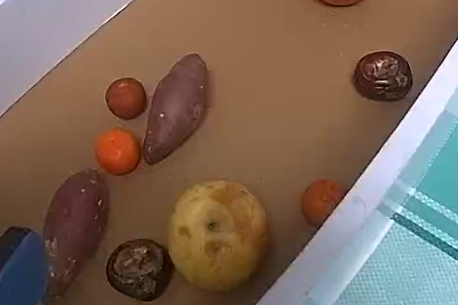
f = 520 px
Which border of the image, right or left, is nearer to the small round orange fruit at pixel [116, 146]?
[A] left [B] right
A
Want the small round orange fruit at pixel [116, 146] closer to the image centre? Push it from which side, right or left?
[A] left [B] right
A
